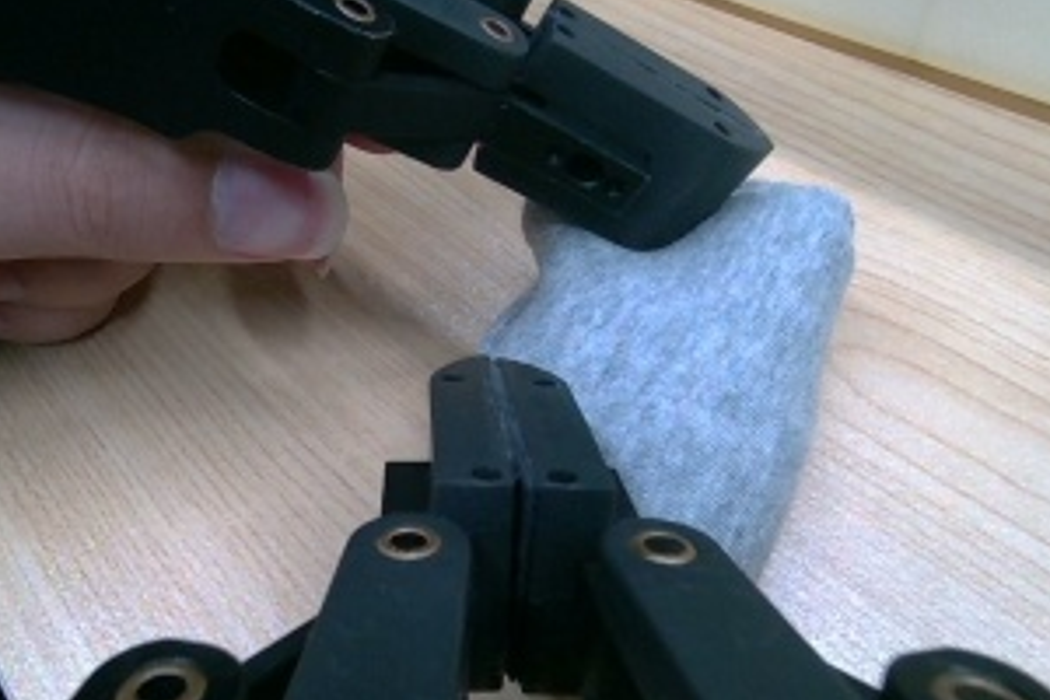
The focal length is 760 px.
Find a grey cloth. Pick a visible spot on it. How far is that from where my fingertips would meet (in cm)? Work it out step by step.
Where the fingertips would meet: pixel (489, 443), depth ~ 11.2 cm
Grey cloth: pixel (680, 330), depth ~ 9.5 cm
Forward = object depth - fingertip depth = 9.5 - 11.2 = -1.7 cm
Right of the fingertips ~ 2.3 cm
Down from the fingertips ~ -1.5 cm
Straight-line distance = sqrt(forward**2 + right**2 + down**2) = sqrt((-1.7)**2 + 2.3**2 + (-1.5)**2) = 3.2 cm
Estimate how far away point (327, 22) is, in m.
0.08
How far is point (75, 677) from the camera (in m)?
0.12
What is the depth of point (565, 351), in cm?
9.8
